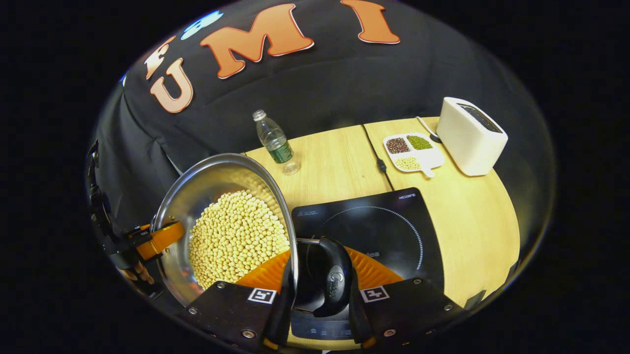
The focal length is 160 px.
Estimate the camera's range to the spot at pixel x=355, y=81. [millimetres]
413 mm
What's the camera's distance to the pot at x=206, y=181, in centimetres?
20.0 cm
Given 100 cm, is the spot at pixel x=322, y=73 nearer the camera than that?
Yes
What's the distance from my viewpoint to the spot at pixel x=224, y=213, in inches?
7.7 in
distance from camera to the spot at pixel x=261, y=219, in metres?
0.188 m
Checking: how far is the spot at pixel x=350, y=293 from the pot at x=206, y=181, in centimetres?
24.1 cm
